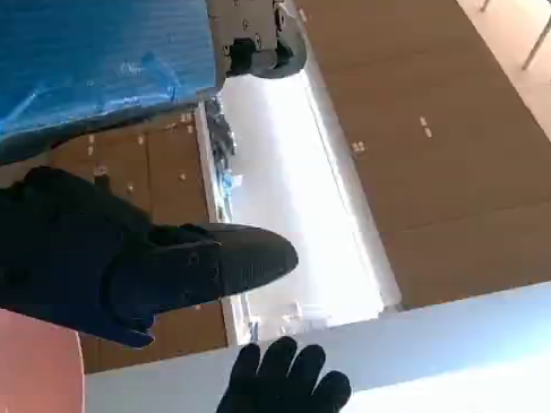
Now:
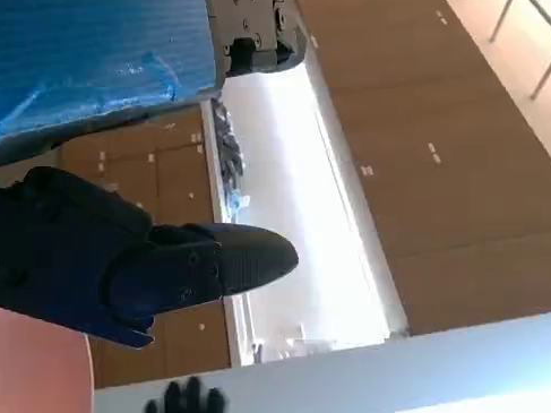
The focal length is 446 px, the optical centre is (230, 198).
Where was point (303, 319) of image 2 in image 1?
[299, 297]
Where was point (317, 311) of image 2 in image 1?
[312, 288]
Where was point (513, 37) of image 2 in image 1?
[504, 6]
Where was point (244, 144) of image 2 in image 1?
[235, 123]
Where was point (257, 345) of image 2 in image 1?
[253, 323]
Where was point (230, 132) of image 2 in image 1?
[220, 112]
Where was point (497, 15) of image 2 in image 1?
out of view
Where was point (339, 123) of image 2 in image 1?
[331, 100]
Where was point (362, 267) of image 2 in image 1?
[356, 243]
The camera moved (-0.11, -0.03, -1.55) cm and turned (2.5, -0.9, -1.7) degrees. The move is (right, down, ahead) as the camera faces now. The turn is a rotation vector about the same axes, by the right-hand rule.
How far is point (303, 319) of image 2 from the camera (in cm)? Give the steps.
In image 1: (299, 297)
Lens distortion: small
Without the rotation = (299, 297) rotated by (-2.5, 0.9, 1.7) degrees = (304, 320)
Shift in x = 304 − 303 = 1 px, too small to triangulate
Depth ≈ 210.9 cm
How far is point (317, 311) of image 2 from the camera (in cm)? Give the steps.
In image 1: (312, 288)
Lens distortion: small
Without the rotation = (312, 288) rotated by (-2.5, 0.9, 1.7) degrees = (317, 311)
Shift in x = 317 − 317 = 0 px, too small to triangulate
Depth ≈ 211.6 cm
